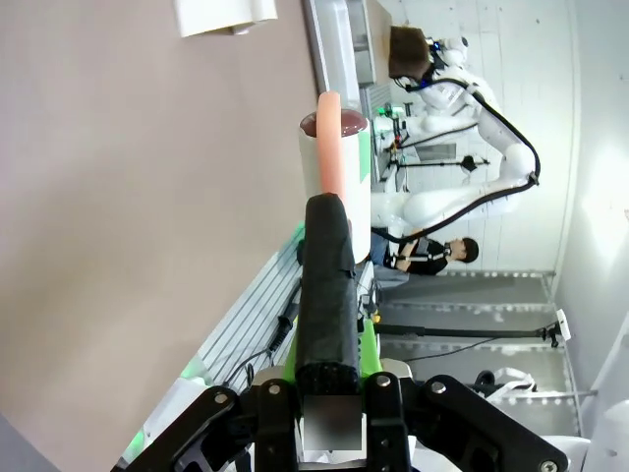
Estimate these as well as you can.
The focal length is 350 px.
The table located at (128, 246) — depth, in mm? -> 301
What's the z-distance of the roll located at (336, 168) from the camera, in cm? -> 18
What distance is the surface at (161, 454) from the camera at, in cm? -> 8
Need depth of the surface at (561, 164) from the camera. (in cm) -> 321
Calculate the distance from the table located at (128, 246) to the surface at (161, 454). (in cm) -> 27
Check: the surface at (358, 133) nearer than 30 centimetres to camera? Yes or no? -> Yes.
